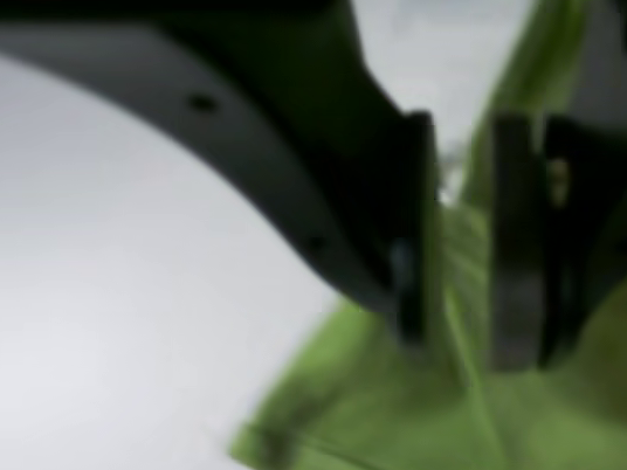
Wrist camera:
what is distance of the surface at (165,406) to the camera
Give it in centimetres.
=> About 20 centimetres.
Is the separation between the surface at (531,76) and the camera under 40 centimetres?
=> yes
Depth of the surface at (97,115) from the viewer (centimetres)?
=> Roughly 24 centimetres from the viewpoint.
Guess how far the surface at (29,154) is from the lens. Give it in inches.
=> The camera is 9 inches from the surface at (29,154).
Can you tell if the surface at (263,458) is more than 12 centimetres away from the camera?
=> yes
